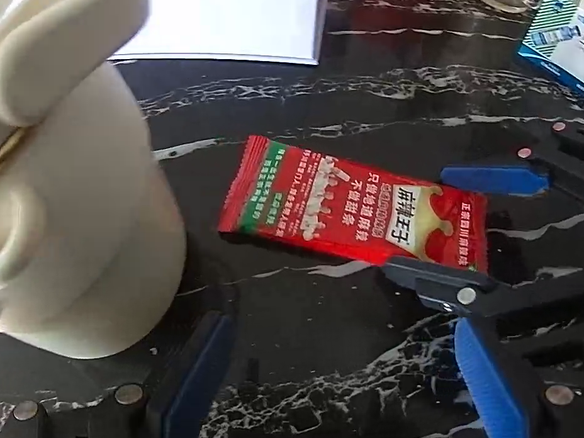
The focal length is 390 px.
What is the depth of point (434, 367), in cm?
18.9
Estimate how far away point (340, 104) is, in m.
0.269
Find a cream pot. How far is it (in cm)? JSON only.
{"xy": [56, 207], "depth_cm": 7.8}
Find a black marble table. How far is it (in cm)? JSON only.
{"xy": [352, 106], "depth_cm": 27.0}
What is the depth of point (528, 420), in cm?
6.6
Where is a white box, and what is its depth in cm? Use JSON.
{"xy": [238, 18], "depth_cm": 24.6}
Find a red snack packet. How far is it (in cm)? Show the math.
Location: (358, 207)
Edges: (232, 182), (485, 236)
Span in pixels = √((485 - 232)² + (236 - 182)²) = 259 px
Actual span ≈ 15.4 cm
Depth = focal length · actual span / span in pixels = 390 · 15.4 / 259 = 23.2 cm
